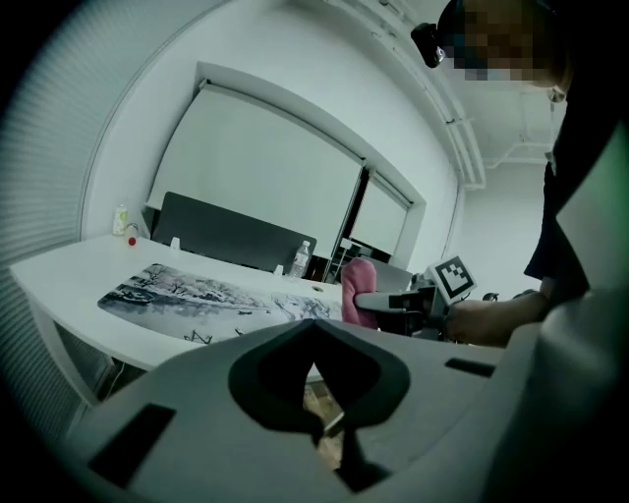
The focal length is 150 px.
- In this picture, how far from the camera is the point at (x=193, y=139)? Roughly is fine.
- 2 feet
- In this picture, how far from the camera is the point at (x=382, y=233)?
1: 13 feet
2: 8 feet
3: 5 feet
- 3: 5 feet
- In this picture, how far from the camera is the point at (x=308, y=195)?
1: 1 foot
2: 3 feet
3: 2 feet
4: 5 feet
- 2: 3 feet
